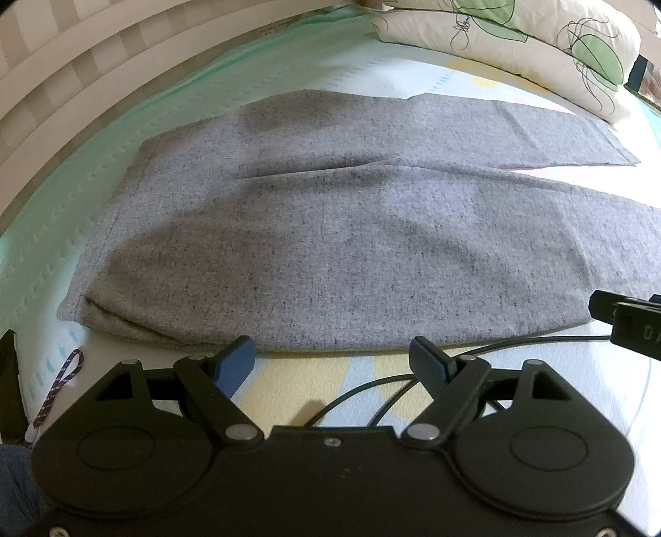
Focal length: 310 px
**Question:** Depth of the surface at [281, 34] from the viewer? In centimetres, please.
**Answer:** ~67.8 cm.

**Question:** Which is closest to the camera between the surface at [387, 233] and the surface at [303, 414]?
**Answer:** The surface at [303, 414].

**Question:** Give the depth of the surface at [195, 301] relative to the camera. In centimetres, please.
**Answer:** ~22.5 cm.

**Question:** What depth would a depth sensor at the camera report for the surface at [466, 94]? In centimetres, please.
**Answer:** ~42.7 cm.

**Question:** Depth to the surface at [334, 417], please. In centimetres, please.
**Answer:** ~18.2 cm.

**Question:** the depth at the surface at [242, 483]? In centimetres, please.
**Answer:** ~4.6 cm.

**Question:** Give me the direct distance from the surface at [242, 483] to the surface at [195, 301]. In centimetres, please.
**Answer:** ~20.4 cm.

